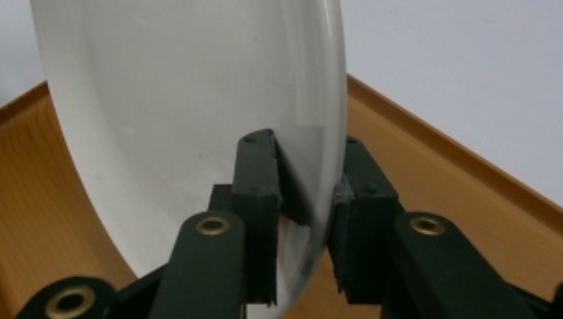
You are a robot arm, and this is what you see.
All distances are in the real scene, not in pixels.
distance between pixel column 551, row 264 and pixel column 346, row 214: 0.19 m
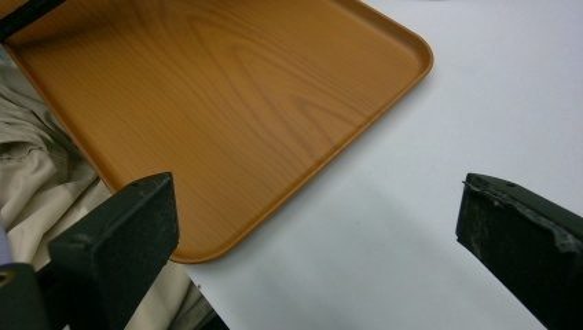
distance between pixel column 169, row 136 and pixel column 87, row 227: 0.17 m
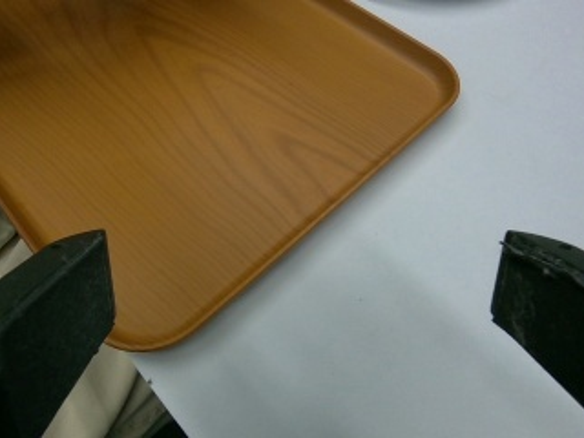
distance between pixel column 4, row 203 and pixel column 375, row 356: 0.20 m
